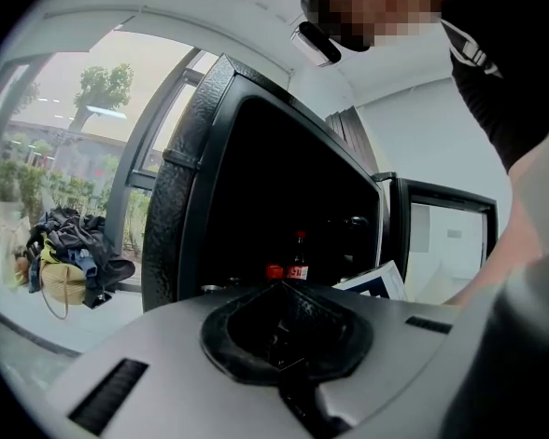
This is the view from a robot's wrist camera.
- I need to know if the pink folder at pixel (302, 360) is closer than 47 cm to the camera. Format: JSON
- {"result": null}
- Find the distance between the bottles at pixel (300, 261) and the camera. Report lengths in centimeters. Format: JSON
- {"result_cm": 32.0}
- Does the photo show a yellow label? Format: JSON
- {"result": false}
